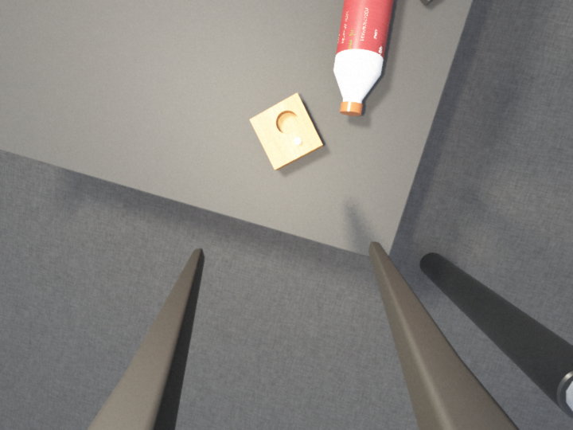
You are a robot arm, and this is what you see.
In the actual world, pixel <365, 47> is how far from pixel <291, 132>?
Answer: 149 mm
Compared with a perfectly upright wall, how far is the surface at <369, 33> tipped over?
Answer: 78°
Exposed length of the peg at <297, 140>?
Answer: 7 mm
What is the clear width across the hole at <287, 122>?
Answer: 34 mm
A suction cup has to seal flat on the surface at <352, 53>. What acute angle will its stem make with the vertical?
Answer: 19°
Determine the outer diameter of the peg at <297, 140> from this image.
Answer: 10 mm
